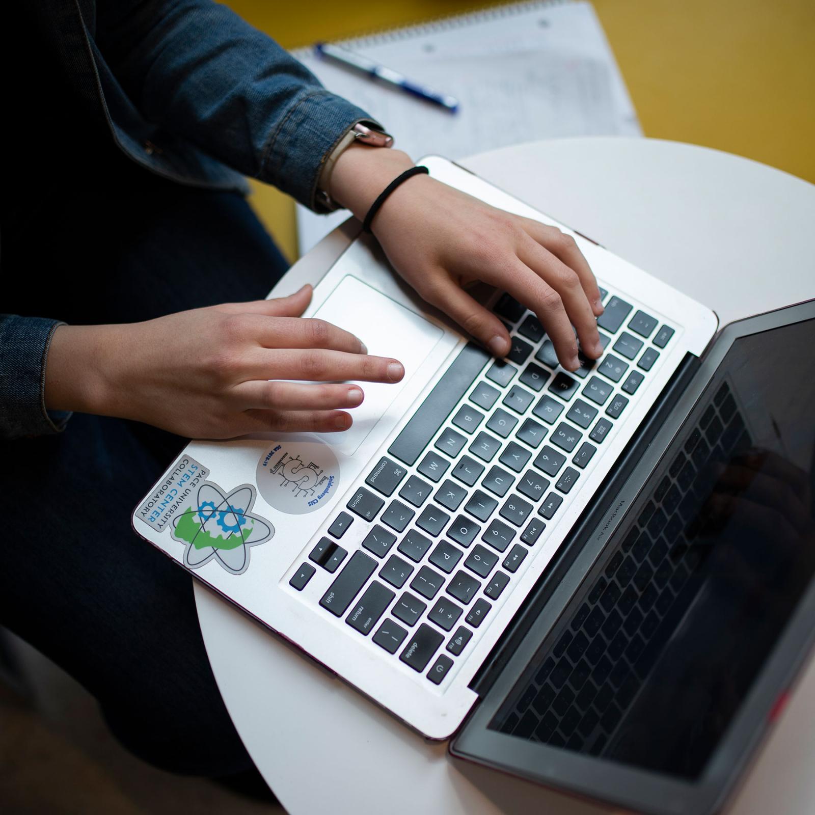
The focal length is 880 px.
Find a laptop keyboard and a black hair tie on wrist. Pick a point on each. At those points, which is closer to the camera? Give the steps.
Laptop keyboard: at (474, 485), depth ≈ 52.7 cm
Black hair tie on wrist: at (388, 192), depth ≈ 58.0 cm
Depths: 52.7 < 58.0
Answer: laptop keyboard
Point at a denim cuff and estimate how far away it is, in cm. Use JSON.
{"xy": [307, 143], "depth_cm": 60.3}
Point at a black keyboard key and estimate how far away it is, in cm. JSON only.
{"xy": [438, 404], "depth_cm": 54.6}
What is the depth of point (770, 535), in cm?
46.2
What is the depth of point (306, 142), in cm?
60.3
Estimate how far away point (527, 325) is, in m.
0.572
